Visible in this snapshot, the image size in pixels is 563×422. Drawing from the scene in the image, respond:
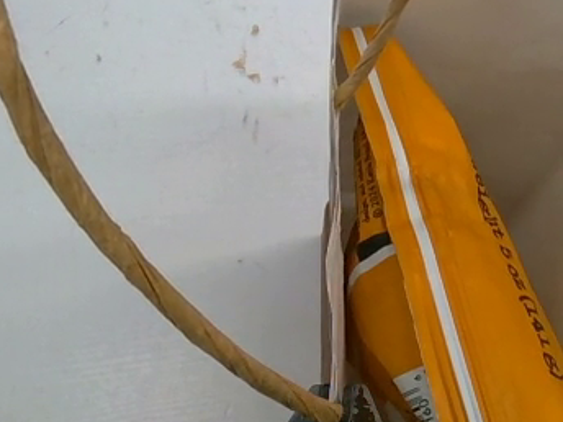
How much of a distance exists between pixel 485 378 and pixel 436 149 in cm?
7.1

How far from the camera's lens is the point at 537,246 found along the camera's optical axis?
298 mm

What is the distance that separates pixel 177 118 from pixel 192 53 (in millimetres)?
52

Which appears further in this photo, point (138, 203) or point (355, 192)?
point (138, 203)

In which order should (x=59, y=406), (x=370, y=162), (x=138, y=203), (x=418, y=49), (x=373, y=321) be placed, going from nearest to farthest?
1. (x=373, y=321)
2. (x=370, y=162)
3. (x=418, y=49)
4. (x=59, y=406)
5. (x=138, y=203)

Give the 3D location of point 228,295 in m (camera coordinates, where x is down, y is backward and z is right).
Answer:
(0.053, -0.400, -0.032)

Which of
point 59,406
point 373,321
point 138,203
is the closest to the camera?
point 373,321

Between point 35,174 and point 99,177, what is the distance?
1.54 inches

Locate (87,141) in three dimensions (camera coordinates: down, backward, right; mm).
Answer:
(-43, -442, -123)

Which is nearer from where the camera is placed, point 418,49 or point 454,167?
point 454,167

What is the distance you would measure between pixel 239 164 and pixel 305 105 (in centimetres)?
6.3

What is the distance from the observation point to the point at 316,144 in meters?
0.440

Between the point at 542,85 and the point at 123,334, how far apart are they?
0.903 feet

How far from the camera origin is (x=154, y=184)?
0.430 metres

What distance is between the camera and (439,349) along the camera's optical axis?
14.6 centimetres

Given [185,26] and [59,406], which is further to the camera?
[185,26]

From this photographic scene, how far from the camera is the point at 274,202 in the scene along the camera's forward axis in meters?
0.425

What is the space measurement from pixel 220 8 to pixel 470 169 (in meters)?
0.338

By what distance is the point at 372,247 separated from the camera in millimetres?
174

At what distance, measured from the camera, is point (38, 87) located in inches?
18.02

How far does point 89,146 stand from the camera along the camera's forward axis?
0.441m

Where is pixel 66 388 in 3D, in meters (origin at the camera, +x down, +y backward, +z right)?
(0.104, -0.381, -0.124)

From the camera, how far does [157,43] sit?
0.471 m
